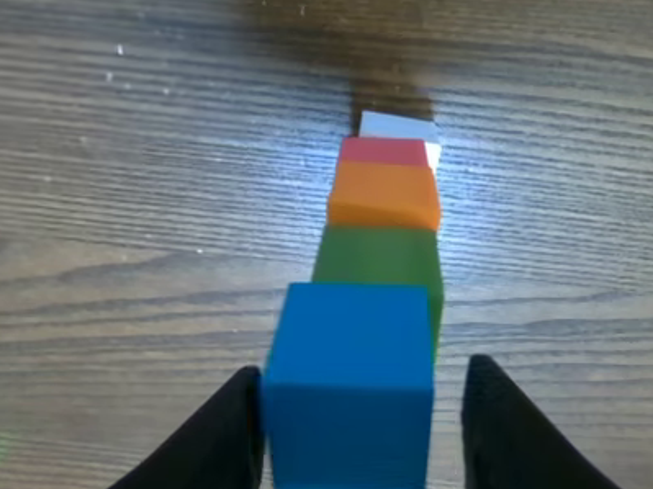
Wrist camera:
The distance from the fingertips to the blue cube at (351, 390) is 0.8in.
